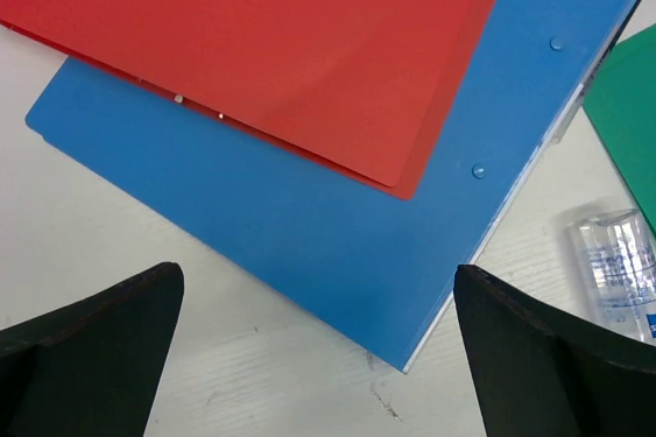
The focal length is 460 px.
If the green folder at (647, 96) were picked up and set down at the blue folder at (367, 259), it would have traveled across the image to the left.
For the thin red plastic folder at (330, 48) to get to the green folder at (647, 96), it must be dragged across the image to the right.
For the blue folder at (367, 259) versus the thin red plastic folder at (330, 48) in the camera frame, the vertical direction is down.
